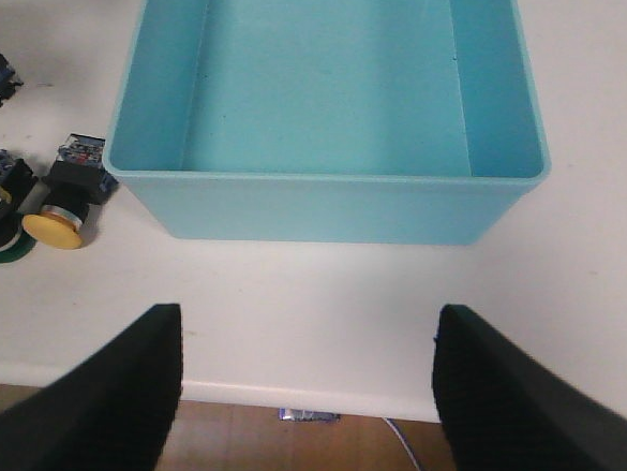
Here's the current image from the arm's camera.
the spot at (232, 44)/the tipped yellow button @ (55, 230) closer to camera: the tipped yellow button @ (55, 230)
the box @ (327, 201) distance to camera: 299 mm
d(the spot at (421, 338), the spot at (232, 44)): 281 mm
3D dist the spot at (191, 177) to the box @ (327, 201): 77 mm
